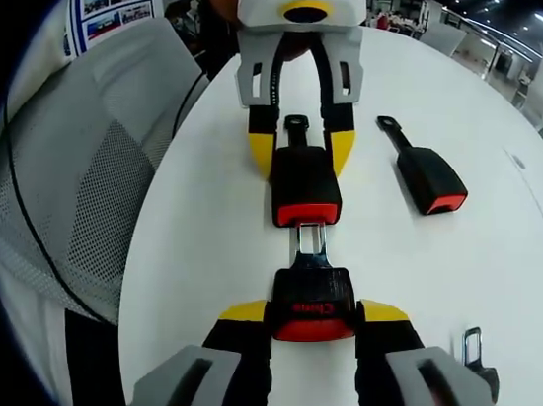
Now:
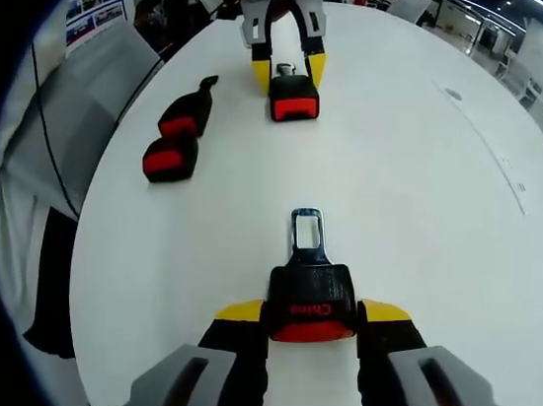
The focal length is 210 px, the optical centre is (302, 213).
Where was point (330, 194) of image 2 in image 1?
[468, 302]
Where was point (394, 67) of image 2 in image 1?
[468, 127]
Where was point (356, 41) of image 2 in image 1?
[427, 88]
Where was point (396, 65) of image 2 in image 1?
[468, 124]
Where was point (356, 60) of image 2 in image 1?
[440, 117]
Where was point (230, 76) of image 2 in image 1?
hidden
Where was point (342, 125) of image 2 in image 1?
[463, 217]
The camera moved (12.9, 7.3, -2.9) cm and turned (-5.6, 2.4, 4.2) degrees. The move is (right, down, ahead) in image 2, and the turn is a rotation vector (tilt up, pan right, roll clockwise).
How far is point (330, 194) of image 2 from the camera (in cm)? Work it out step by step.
Same point in image 1: (468, 302)
Lens distortion: too large to triangulate
Estimated depth ≈ 17.6 cm
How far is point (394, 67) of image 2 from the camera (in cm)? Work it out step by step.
Same point in image 1: (468, 127)
Lens distortion: too large to triangulate
Estimated depth ≈ 33.3 cm
